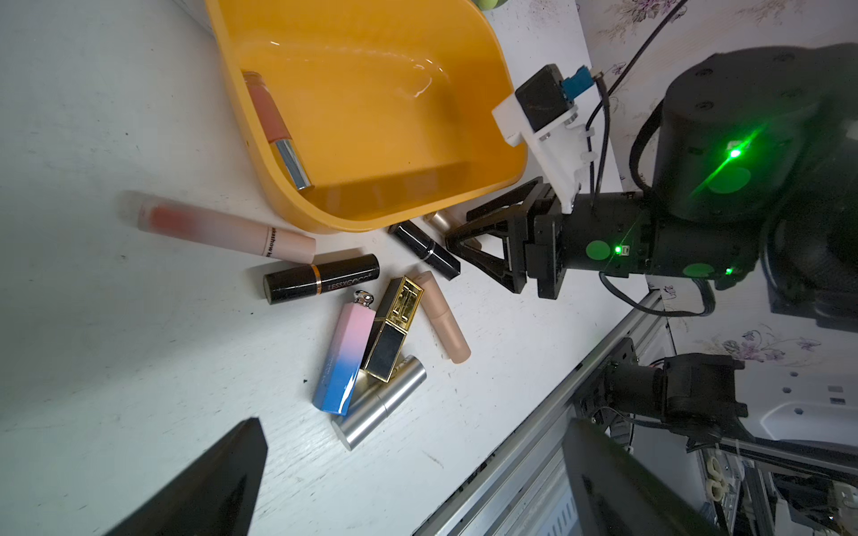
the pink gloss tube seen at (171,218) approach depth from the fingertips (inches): 4
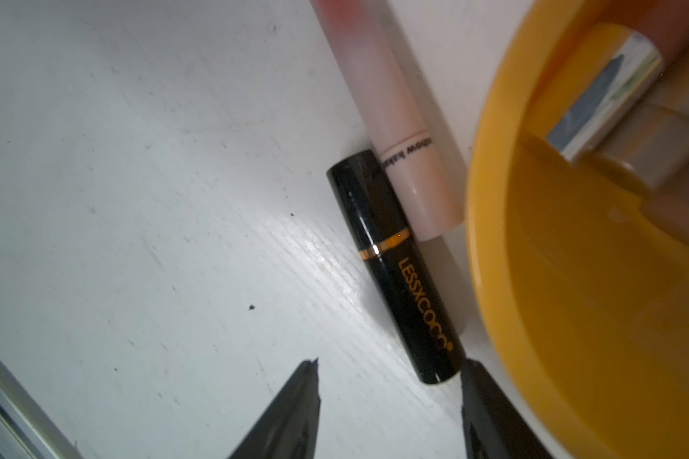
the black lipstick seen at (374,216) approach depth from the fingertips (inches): 1
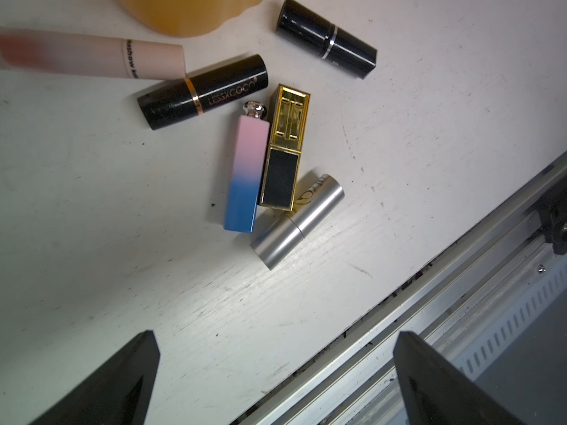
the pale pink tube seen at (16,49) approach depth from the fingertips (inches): 3
